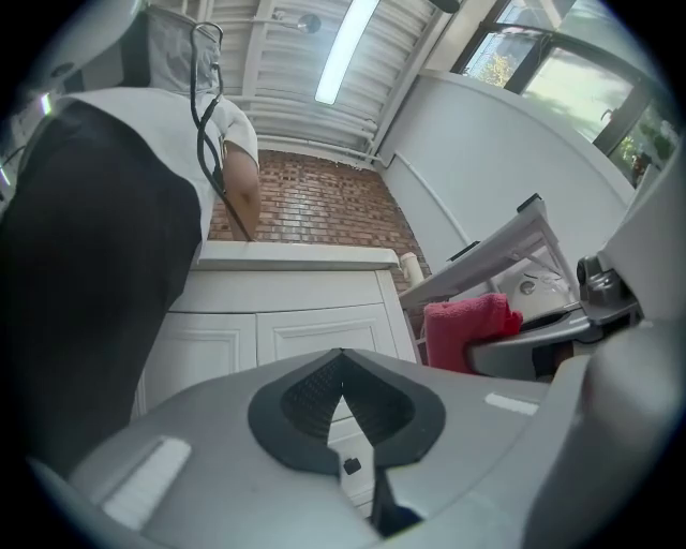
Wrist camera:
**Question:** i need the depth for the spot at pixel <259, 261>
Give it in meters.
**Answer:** 0.313 m

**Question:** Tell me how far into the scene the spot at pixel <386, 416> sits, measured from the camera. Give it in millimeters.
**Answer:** 65 mm

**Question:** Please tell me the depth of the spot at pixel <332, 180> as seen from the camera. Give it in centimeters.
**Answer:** 146.5 cm

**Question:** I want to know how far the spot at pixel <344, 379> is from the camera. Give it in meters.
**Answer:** 0.097 m

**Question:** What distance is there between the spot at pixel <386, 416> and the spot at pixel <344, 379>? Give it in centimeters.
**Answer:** 3.9 cm

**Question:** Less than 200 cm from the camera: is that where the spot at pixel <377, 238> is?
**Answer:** yep

